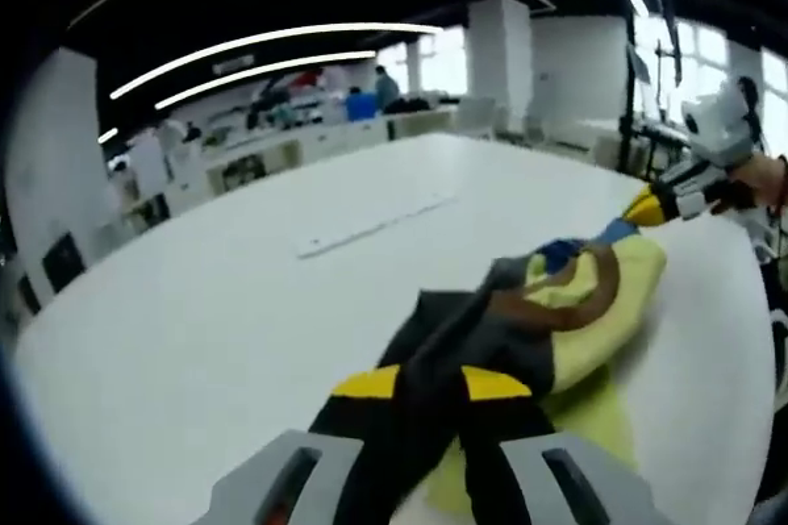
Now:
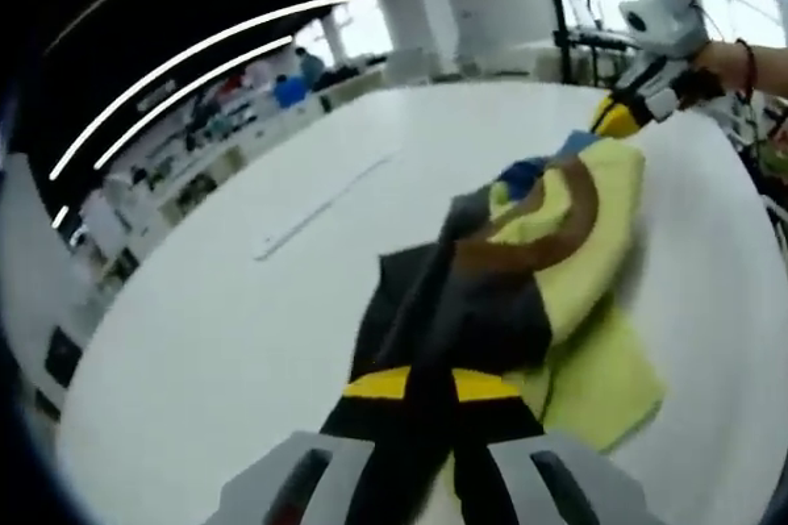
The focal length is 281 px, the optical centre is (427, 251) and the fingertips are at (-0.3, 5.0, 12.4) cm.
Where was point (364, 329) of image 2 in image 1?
[391, 349]
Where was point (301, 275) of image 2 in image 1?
[340, 285]
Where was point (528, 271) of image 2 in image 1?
[547, 330]
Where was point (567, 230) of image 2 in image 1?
[586, 307]
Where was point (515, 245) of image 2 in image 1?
[543, 306]
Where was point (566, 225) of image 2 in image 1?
[585, 303]
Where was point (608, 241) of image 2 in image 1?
[617, 323]
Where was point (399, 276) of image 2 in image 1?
[434, 312]
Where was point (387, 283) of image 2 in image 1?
[422, 314]
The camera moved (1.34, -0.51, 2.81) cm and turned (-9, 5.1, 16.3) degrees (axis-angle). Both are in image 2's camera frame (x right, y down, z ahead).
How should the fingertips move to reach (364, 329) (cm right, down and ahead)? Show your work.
Same point in image 1: (391, 349)
Lens distortion: too large to triangulate
Depth by eye ≈ 17.6 cm
Right of the camera ≈ -4.1 cm
Down from the camera ≈ 5.2 cm
From the fingertips = (right, down, depth) - fingertips = (-4.1, 5.2, 17.6) - (-0.3, 5.0, 12.4) = (-3.8, 0.2, 5.2) cm
Would the fingertips close on that exact spot? no
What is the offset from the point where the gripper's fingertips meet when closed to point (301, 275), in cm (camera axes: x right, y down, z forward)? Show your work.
Same point in image 1: (340, 285)
Lens distortion: too large to triangulate
Depth by eye ≈ 26.3 cm
Right of the camera ≈ -12.7 cm
Down from the camera ≈ 2.5 cm
From the fingertips = (right, down, depth) - fingertips = (-12.7, 2.5, 26.3) - (-0.3, 5.0, 12.4) = (-12.4, -2.5, 13.9) cm
Would the fingertips close on that exact spot? no
